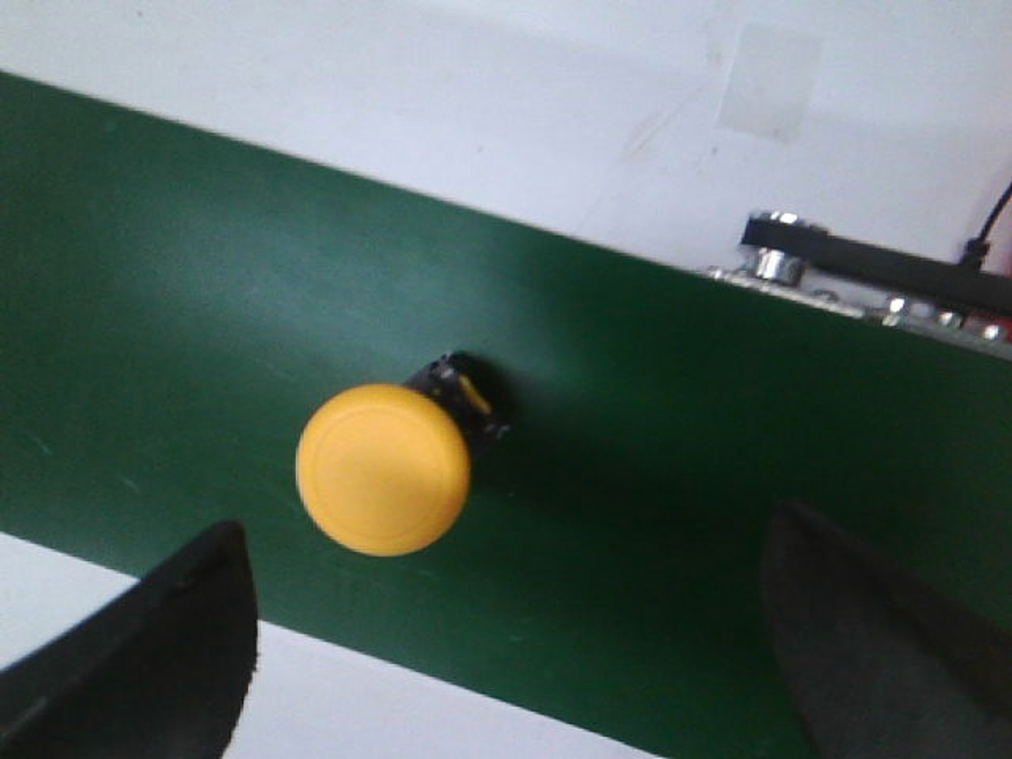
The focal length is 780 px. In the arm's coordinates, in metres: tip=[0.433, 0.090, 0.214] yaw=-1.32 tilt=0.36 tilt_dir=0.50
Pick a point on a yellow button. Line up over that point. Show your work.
Yellow button: at (381, 462)
Spot straight below the gripper: (554, 460)
Error right in the image ≈ -0.033 m
Error up in the image ≈ 0.011 m
Image right, in the arm's axes = (cos(yaw), sin(yaw)) = (cos(-1.32), sin(-1.32)) = (0.248, -0.969)
Image up, in the arm's axes = (-sin(yaw), cos(yaw)) = (0.969, 0.248)
Move = error right * image right + error up * image up = -0.033 * (0.248, -0.969) + 0.011 * (0.969, 0.248) = (0.002, 0.035) m
Target = tip + move = (0.433, 0.090) + (0.002, 0.035) = (0.435, 0.125) m
Distance to move = sqrt(0.002^2 + 0.035^2) = 0.035 m
Already lined up (within 0.02 m)? 0.035 >= 0.02, so no
